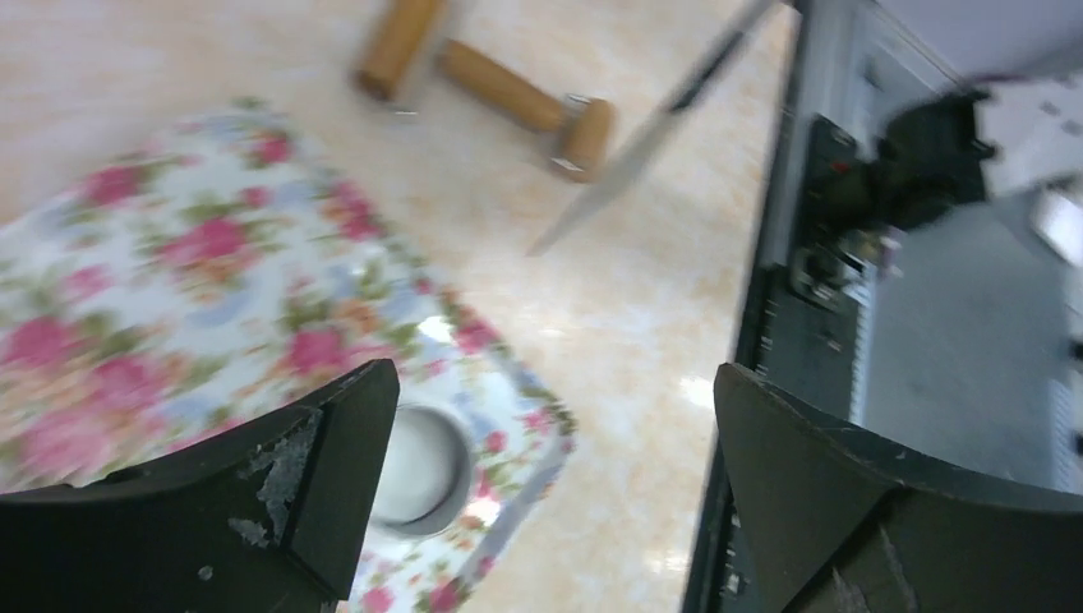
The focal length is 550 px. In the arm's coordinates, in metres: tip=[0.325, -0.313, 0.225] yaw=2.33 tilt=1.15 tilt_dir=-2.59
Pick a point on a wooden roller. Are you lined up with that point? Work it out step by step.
Wooden roller: pixel (373, 67)
Spot straight below the gripper: (413, 411)
Offset right in the picture ≈ -0.041 m
Offset up in the picture ≈ 0.203 m
Picture right, in the arm's axes = (cos(yaw), sin(yaw)) = (cos(2.33), sin(2.33)) = (-0.688, 0.725)
Picture up, in the arm's axes = (-sin(yaw), cos(yaw)) = (-0.725, -0.688)
Move = offset right · picture right + offset up · picture up = -0.041 · (-0.688, 0.725) + 0.203 · (-0.725, -0.688) = (-0.119, -0.169) m
Goal = tip + move = (0.325, -0.313) + (-0.119, -0.169) = (0.206, -0.482) m
Distance to move = √((-0.119)² + (-0.169)²) = 0.207 m
Lined up (within 0.02 m)? 0.207 ≥ 0.02, so no
